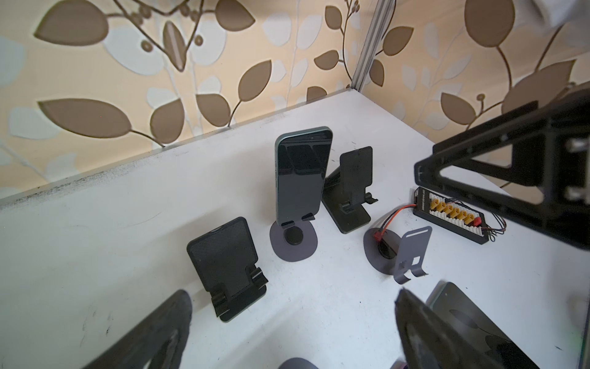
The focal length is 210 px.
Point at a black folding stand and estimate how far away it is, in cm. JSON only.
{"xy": [349, 186], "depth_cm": 35.0}
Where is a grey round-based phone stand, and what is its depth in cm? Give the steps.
Position in the image: (296, 251)
Edges: (270, 242), (317, 240)
Span in pixels = sqrt((317 - 270)^2 + (242 - 240)^2) = 47 px
Physical span: about 8.3 cm
Depth = focal length * physical span / span in pixels = 210 * 8.3 / 47 = 37.1 cm
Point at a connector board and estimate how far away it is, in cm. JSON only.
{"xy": [425, 197], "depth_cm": 44.1}
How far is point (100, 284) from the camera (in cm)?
28.4
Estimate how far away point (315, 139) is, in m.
0.235
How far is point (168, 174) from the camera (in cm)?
41.0
